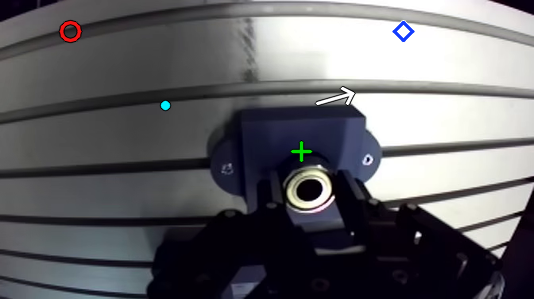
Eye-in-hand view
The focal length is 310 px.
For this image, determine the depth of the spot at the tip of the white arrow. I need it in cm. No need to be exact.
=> about 19 cm
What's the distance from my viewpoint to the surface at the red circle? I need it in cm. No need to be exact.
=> about 17 cm
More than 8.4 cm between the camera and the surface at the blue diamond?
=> yes
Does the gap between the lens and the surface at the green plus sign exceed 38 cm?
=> no
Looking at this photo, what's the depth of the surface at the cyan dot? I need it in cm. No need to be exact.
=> about 19 cm
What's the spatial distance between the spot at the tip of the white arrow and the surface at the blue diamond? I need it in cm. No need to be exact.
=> about 6 cm
